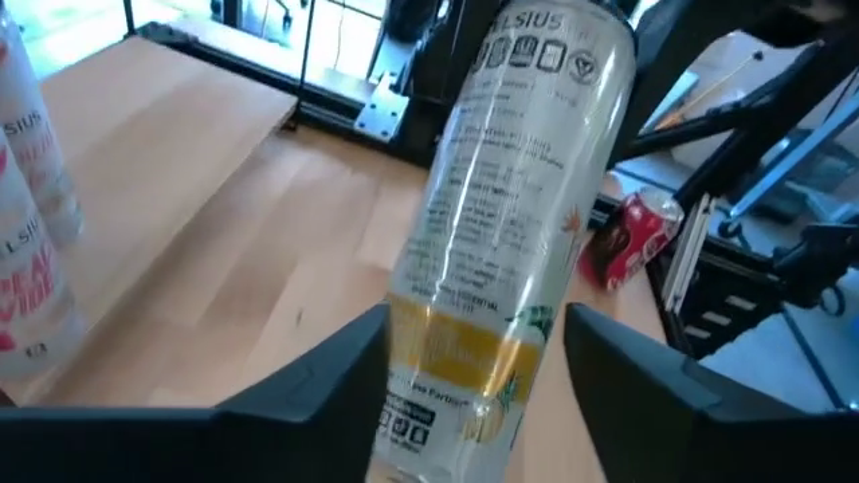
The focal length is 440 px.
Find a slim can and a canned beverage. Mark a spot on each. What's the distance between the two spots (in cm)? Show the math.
Slim can: pixel (481, 274), depth ≈ 12.3 cm
Canned beverage: pixel (639, 228), depth ≈ 46.1 cm
Gap in the image plane ≈ 20.8 cm
Depth gap = 46.1 - 12.3 = 33.8 cm
Straight-line distance = √(gap in the image plane² + depth gap²) = √(20.8² + 33.8²) = 39.7 cm
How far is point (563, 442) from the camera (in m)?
0.374
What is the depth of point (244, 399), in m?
0.061
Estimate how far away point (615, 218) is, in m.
0.488
